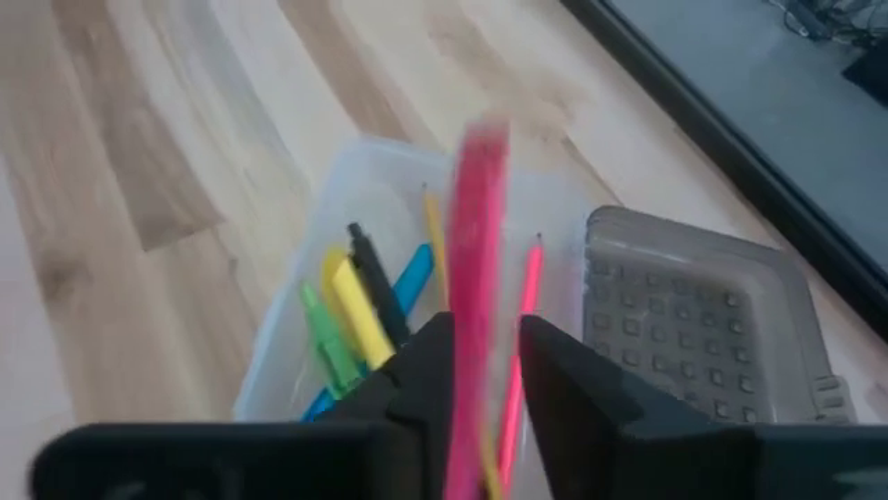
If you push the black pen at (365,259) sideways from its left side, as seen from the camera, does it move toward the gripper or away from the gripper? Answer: toward the gripper
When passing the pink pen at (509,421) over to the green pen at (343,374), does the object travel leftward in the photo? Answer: yes
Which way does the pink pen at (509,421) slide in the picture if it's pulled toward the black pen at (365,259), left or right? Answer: left
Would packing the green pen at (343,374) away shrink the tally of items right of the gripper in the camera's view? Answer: no
